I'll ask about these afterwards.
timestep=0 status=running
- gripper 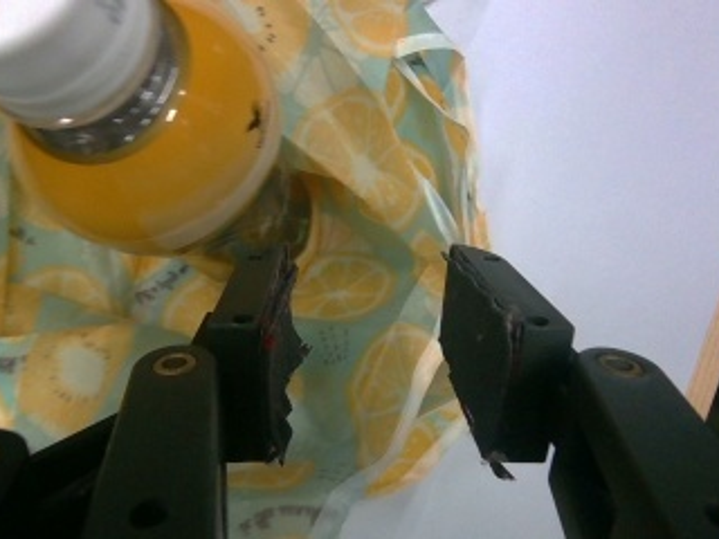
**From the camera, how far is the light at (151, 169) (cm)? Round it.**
Around 9 cm.

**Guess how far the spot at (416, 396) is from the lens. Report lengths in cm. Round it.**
Roughly 15 cm from the viewpoint.

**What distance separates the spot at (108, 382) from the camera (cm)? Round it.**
15 cm or so.

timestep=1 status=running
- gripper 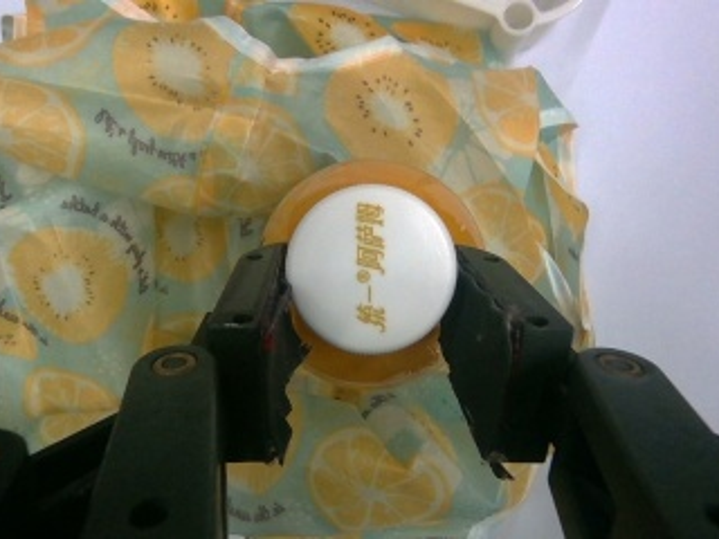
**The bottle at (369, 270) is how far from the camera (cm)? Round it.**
Approximately 9 cm.

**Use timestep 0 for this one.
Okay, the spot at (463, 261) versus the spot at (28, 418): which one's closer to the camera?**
The spot at (463, 261) is nearer.

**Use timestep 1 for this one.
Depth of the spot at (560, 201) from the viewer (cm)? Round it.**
Close to 21 cm.

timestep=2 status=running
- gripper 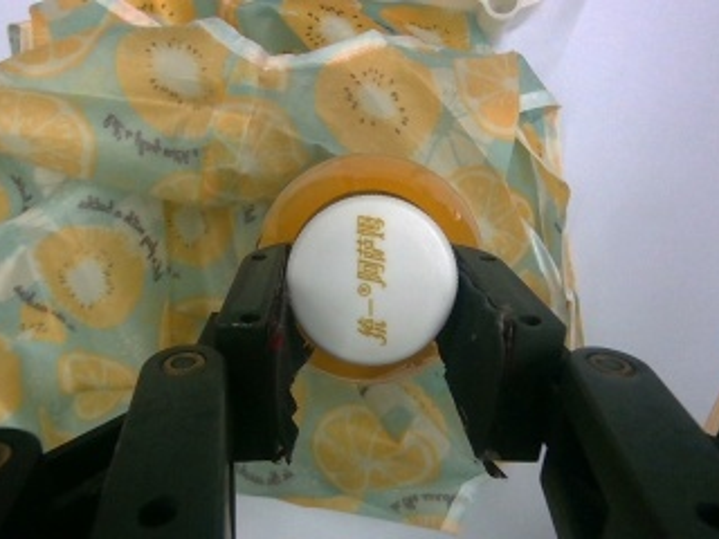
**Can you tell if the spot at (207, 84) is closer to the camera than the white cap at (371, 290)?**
no

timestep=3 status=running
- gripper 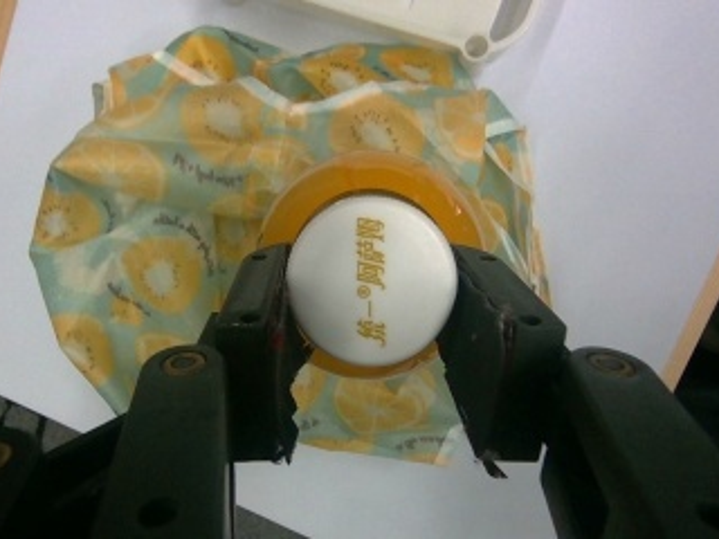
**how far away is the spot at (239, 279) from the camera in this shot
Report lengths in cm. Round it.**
It's roughly 9 cm from the lens.

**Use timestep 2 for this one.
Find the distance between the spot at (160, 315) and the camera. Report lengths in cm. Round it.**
22 cm, roughly.

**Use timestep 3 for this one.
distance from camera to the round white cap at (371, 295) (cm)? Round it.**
9 cm or so.

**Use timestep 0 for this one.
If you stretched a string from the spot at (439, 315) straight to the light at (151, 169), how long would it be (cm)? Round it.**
Best guess: 11 cm.

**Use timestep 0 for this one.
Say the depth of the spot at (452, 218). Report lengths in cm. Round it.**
The camera is 18 cm from the spot at (452, 218).

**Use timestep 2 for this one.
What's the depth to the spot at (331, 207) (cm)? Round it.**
9 cm, roughly.

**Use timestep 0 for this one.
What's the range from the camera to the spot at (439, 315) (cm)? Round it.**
Maybe 17 cm.

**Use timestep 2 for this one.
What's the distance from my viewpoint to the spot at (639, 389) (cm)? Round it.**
Roughly 7 cm from the viewpoint.

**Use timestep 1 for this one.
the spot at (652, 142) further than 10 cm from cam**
yes

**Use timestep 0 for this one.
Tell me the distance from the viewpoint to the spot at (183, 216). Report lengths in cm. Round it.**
The depth is 10 cm.

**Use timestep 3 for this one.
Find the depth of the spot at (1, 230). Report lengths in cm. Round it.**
About 34 cm.

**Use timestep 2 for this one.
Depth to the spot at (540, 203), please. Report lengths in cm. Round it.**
About 22 cm.

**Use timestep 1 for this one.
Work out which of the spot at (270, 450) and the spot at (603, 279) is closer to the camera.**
Pretty sure it's the spot at (270, 450).

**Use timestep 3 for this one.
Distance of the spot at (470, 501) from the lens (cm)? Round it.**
32 cm or so.

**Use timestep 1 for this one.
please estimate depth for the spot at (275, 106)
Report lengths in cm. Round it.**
It's roughly 17 cm from the lens.

